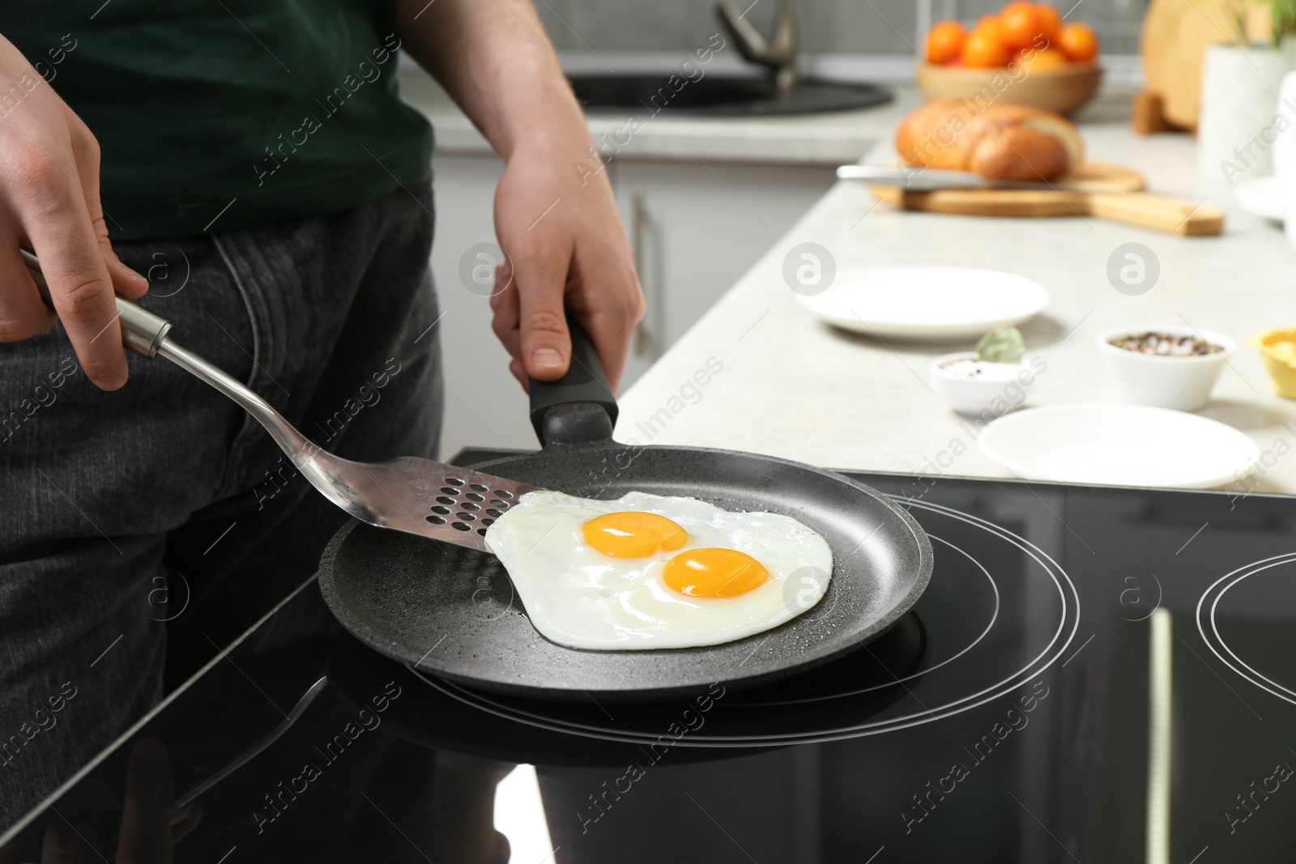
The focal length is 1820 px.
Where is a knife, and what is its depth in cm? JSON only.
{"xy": [936, 177], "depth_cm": 155.4}
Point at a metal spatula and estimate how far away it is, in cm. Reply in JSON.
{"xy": [338, 477], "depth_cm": 79.7}
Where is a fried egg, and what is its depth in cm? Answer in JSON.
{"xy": [654, 569], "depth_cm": 77.6}
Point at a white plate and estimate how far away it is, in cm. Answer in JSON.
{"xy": [1120, 446], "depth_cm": 97.0}
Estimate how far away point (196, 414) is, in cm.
87.4
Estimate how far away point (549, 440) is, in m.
0.891
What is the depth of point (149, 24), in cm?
87.3
